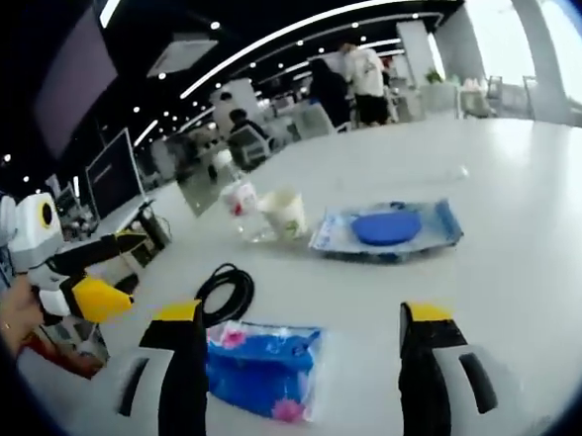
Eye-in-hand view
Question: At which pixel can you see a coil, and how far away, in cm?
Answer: (225, 292), 29.8 centimetres

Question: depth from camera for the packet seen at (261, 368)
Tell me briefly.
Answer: It's 15.4 centimetres away.

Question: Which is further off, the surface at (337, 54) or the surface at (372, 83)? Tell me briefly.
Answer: I think the surface at (337, 54).

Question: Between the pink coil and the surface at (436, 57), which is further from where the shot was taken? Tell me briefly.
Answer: I can't find the pink coil in this picture.

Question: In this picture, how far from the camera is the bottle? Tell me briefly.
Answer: The bottle sits about 34.3 centimetres away.

